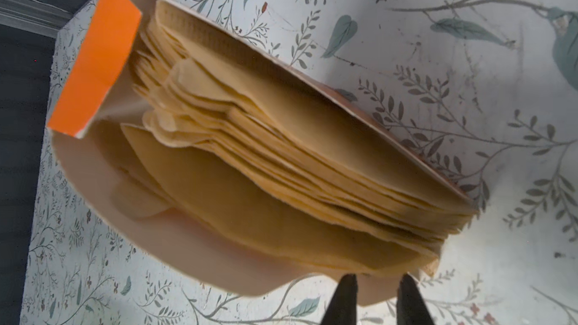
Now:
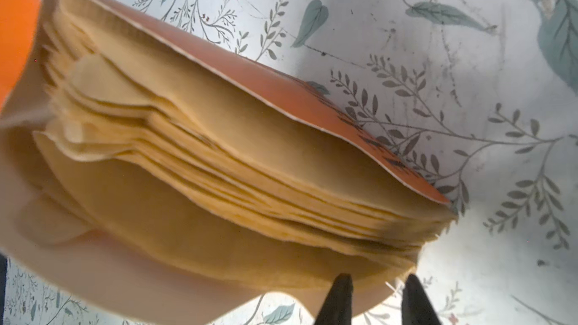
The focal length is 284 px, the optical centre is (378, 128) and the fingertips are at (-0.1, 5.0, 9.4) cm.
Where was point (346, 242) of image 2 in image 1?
[383, 228]
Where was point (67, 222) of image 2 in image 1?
[151, 200]
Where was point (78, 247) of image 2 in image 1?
[159, 222]
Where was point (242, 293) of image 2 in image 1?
[292, 270]
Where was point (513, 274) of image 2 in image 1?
[531, 265]
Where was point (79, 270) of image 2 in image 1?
[161, 241]
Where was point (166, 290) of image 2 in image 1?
[231, 263]
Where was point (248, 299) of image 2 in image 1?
[297, 276]
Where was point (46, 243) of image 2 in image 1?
[136, 217]
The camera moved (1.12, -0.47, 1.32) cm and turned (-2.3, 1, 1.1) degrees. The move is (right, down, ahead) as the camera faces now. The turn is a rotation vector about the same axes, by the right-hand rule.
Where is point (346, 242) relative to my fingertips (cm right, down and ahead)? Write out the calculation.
Match in image 1: (383, 228)
Lens distortion: small
Without the rotation = (383, 228) rotated by (2.3, -1, -1.1) degrees = (380, 215)
Parallax in x = 380 - 346 = 34 px
Pixels from centre = 380 - 378 = 2 px
Depth = (focal length * move right - pixels from centre * move ahead) / parallax = (284 * 1.12 - 2 * 1.32) / 34 = (318.08 - 2.64) / 34 = 315.44 / 34 = 9.3 cm
Right of the camera: about -1.0 cm
Down from the camera: about 3.5 cm
Offset = (right, down, depth) - fingertips = (-1.0, 3.5, 9.3) - (-0.1, 5.0, 9.4) = (-0.9, -1.5, -0.1) cm
Between the fingers? maybe
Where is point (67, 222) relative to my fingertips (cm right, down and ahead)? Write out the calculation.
Match in image 1: (151, 200)
Lens distortion: small
Without the rotation = (151, 200) rotated by (2.3, -1, -1.1) degrees = (146, 193)
Parallax in x = 146 - 67 = 79 px
Pixels from centre = 146 - 378 = -232 px
Depth = (focal length * move right - pixels from centre * move ahead) / parallax = (284 * 1.12 - (-232) * 1.32) / 79 = (318.08 - (-306.24)) / 79 = 624.32 / 79 = 7.9 cm
Right of the camera = (x - centre x) * depth / focal length = (67 - 378) * 7.9 / 284 = -8.7 cm
Down from the camera = (y - centre y) * depth / focal length = (222 - 128) * 7.9 / 284 = 2.6 cm
Offset = (right, down, depth) - fingertips = (-8.7, 2.6, 7.9) - (-0.1, 5.0, 9.4) = (-8.6, -2.4, -1.5) cm
Between the fingers? no
